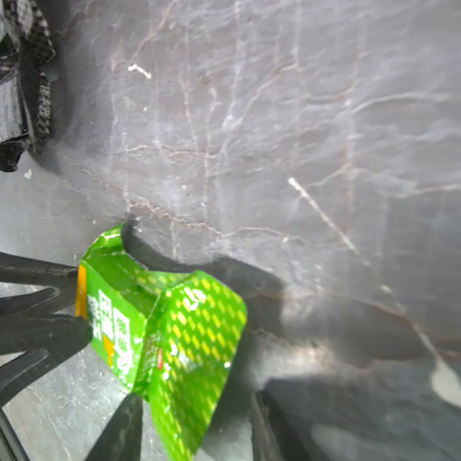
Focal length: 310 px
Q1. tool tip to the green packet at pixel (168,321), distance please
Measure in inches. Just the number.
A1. 1.0

